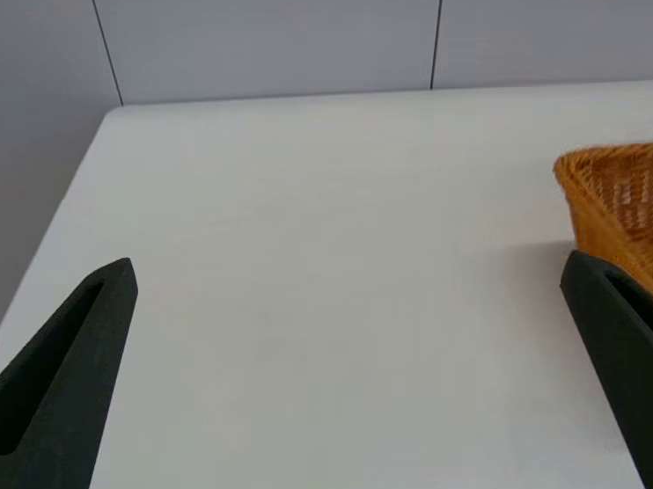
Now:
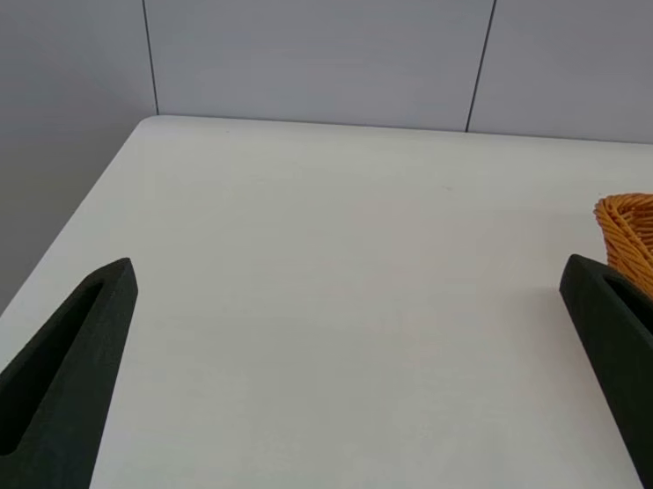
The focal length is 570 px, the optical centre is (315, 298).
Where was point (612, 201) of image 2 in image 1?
[569, 159]
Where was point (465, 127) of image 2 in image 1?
[430, 84]
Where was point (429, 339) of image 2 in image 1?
[407, 309]
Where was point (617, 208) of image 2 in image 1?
[575, 166]
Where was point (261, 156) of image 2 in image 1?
[230, 139]
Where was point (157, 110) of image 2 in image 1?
[121, 100]
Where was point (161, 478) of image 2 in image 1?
[168, 472]
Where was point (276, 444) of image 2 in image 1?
[271, 428]
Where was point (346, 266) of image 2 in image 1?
[322, 245]
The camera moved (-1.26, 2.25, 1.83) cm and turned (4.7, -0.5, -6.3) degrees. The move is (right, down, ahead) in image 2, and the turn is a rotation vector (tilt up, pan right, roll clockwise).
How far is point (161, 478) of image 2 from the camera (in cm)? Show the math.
Match in image 1: (168, 472)
Lens distortion: small
With the camera's turn undone = (168, 472) rotated by (-4.7, 0.5, 6.3) degrees = (148, 506)
Shift in y = 506 - 478 = 28 px
Pixels from centre = 506 - 298 = 208 px
Depth = (focal length * move down - pixels from centre * move ahead) / shift = (570 * 2.25 - 208 * 1.83) / 28 = (1282.5 - 380.64) / 28 = 901.86 / 28 = 32.2 cm
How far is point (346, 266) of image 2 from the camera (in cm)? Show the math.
Match in image 1: (322, 245)
Lens distortion: small
With the camera's turn undone = (322, 245) rotated by (-4.7, 0.5, 6.3) degrees = (330, 293)
Shift in y = 293 - 266 = 27 px
Pixels from centre = 293 - 298 = -5 px
Depth = (focal length * move down - pixels from centre * move ahead) / shift = (570 * 2.25 - (-5) * 1.83) / 27 = (1282.5 - (-9.15)) / 27 = 1291.65 / 27 = 47.8 cm
